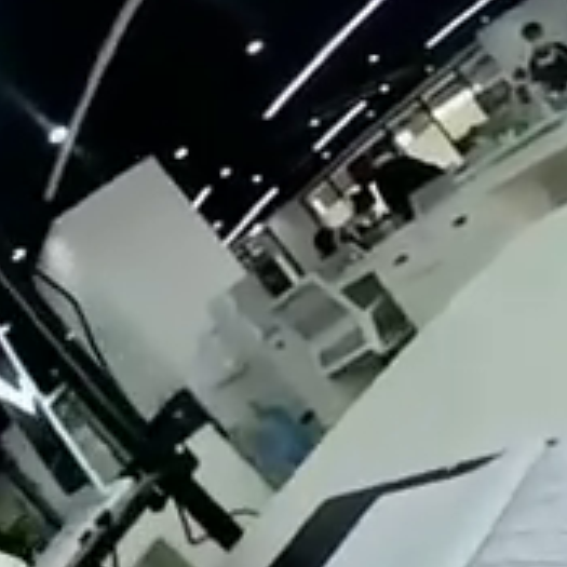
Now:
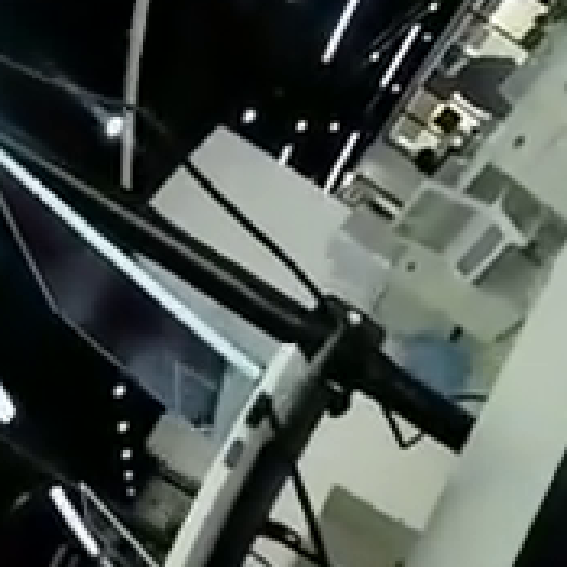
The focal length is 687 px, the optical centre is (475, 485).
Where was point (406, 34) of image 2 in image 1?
[351, 107]
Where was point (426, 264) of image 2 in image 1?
[293, 346]
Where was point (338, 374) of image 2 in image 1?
[161, 484]
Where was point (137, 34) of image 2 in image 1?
[101, 64]
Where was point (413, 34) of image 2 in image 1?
[357, 108]
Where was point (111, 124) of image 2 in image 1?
[53, 133]
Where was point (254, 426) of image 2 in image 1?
[98, 525]
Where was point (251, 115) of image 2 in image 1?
[181, 152]
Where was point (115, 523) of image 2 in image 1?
out of view
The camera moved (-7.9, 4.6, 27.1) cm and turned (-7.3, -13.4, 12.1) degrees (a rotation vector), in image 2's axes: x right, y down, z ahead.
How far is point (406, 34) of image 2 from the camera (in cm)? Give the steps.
In image 1: (351, 107)
Lens distortion: too large to triangulate
Depth by eye ≈ 467.2 cm
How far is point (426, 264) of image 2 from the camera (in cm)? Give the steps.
In image 1: (293, 346)
Lens distortion: too large to triangulate
Depth by eye ≈ 333.0 cm
